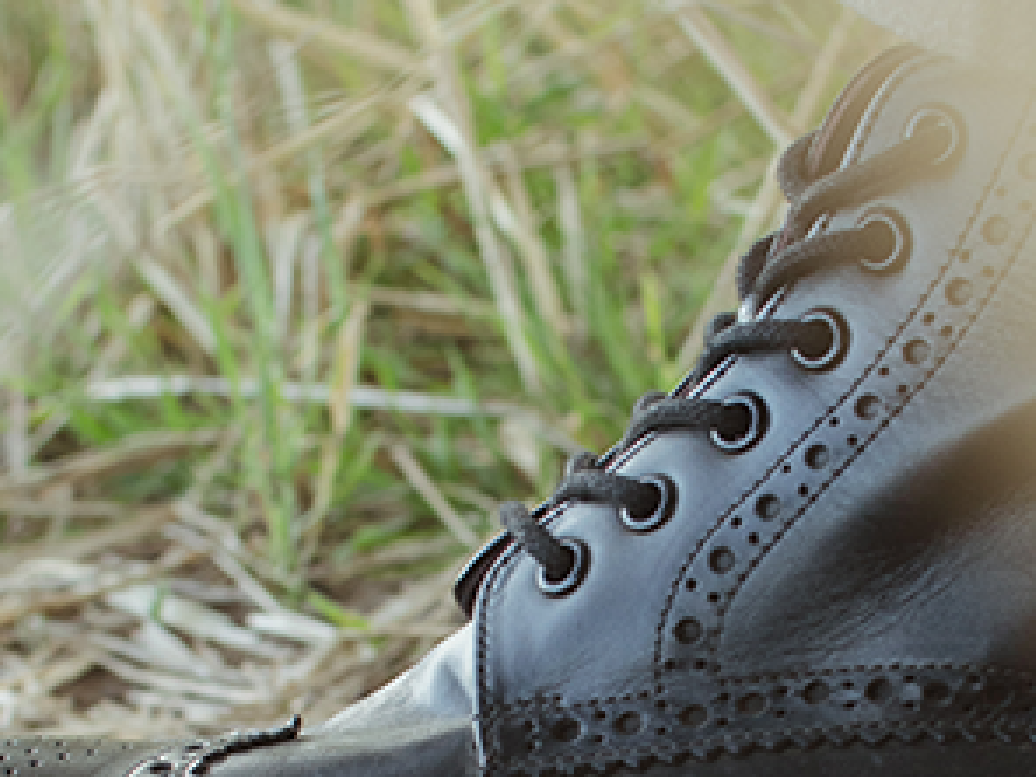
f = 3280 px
Question: Could you estimate how far the black shoelace near (750, 327) is from the camera?
a: 12.8 cm b: 60.3 cm c: 36.0 cm d: 21.5 cm
Answer: b

